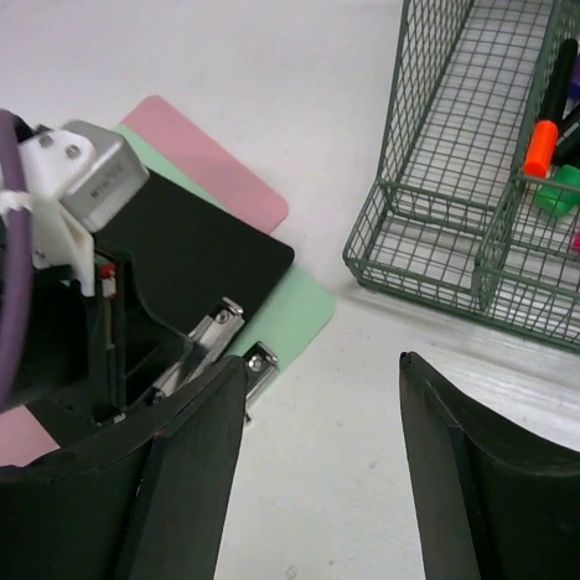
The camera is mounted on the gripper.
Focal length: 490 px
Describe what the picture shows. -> A robot gripper is over a white surface with a stack of pink, green and black clipboards on the left and a green wire basket holding markers on the right.
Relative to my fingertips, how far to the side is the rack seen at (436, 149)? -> Right 8.4 cm
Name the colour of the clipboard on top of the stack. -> Black
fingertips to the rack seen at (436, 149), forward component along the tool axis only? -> 26.2 cm
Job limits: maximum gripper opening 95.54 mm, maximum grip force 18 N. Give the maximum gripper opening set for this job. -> 95.54 mm
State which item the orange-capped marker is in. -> The orange-capped marker is in the green wire basket.
